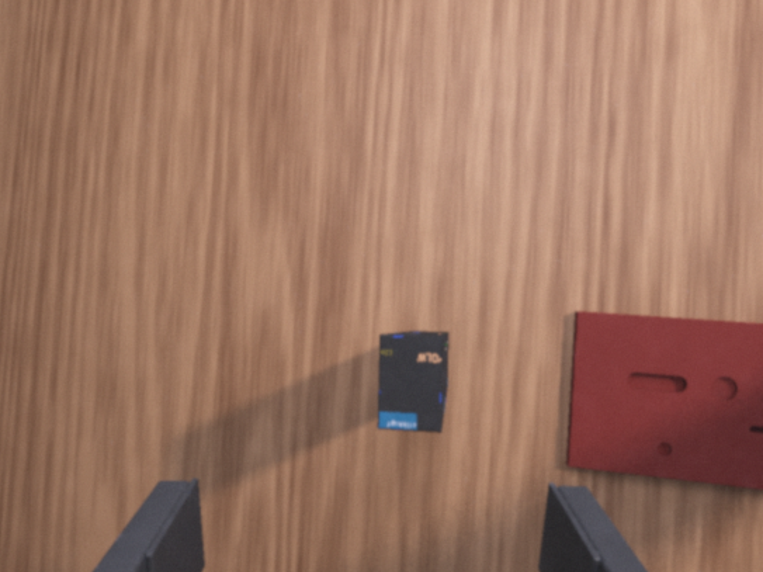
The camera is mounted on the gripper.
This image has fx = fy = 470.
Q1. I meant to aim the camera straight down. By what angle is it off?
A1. Approx. 10°

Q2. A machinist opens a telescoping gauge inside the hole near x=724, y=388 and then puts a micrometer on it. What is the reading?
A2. Approx. 0.017 m

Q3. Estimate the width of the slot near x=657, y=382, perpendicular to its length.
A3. Approx. 0.012 m

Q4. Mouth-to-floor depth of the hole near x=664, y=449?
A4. Approx. 0.004 m

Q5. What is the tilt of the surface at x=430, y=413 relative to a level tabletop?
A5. Approx. 0°

